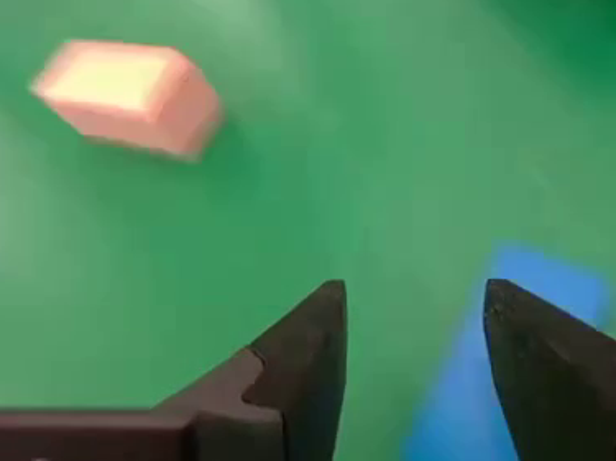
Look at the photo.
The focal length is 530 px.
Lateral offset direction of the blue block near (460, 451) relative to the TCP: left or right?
right
